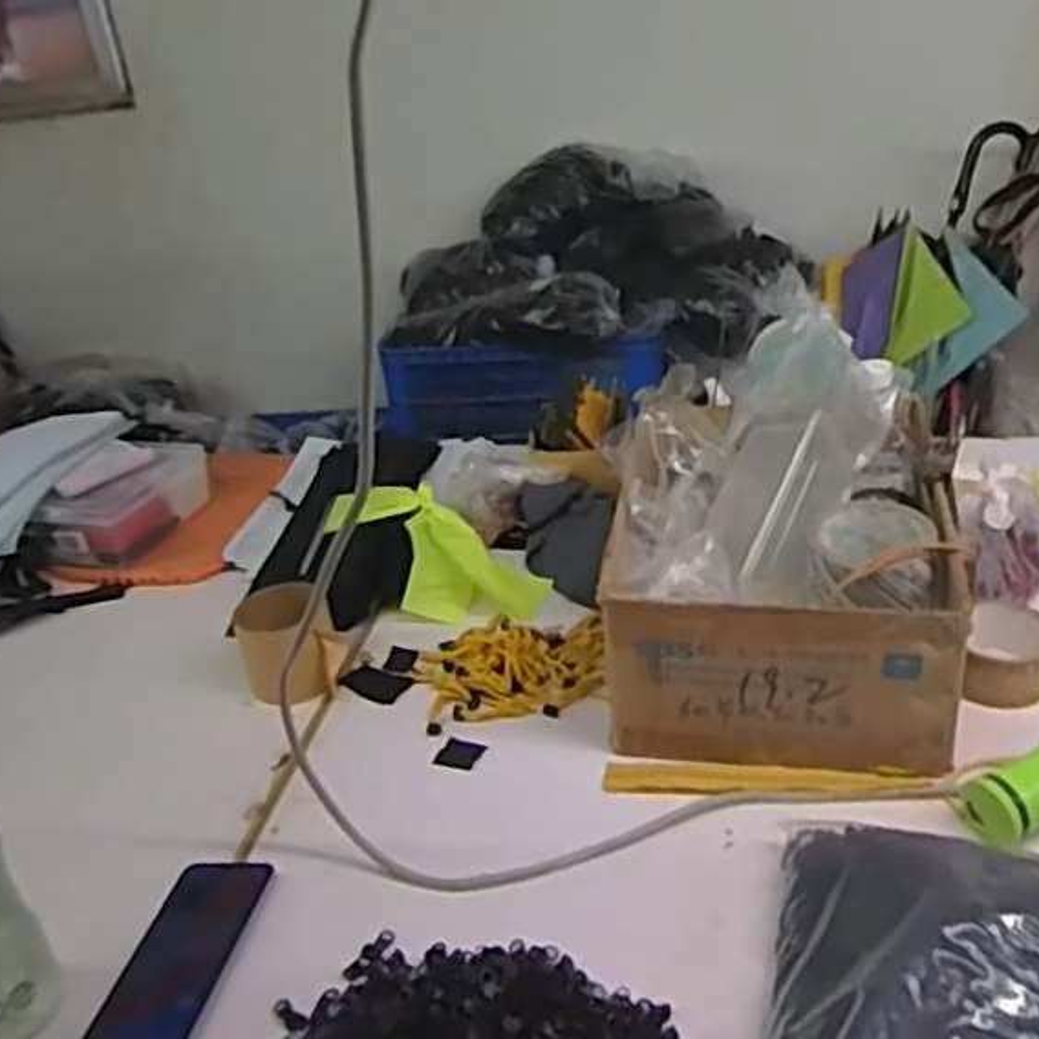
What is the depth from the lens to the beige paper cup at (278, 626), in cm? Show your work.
Opposite edges: (292, 582), (292, 704)
Physical size parallel to the image plane ≈ 10.8 cm
Size in the image = 704 − 582 = 122 px
Focal length ≈ 1090 px
Depth = focal length × physical size / size in the image = 1090 × 10.8 / 122 = 96.5 cm
